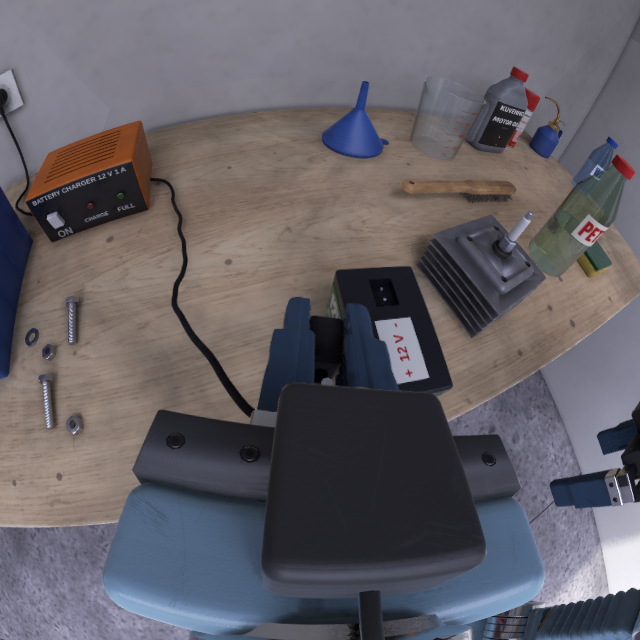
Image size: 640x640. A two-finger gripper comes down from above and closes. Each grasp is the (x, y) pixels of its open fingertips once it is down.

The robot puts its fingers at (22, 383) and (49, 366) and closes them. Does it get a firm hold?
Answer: No

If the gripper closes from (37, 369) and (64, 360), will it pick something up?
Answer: No

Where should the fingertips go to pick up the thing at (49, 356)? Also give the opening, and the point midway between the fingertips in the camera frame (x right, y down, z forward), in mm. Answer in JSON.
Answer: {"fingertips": [[43, 368], [59, 338]], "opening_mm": 39, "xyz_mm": [-305, 38, 259]}

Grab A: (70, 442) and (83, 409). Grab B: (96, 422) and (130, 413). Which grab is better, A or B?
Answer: A

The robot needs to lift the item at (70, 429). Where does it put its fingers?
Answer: [[72, 445], [80, 407]]

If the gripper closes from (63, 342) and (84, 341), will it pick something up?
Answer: Yes

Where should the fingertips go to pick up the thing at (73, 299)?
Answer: [[60, 322], [87, 308]]

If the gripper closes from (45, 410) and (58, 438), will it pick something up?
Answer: No

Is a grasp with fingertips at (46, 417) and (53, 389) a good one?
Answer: No

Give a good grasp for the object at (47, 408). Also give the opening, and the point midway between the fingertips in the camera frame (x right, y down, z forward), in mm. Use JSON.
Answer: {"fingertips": [[40, 404], [60, 401]], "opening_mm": 32, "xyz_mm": [-284, 87, 232]}

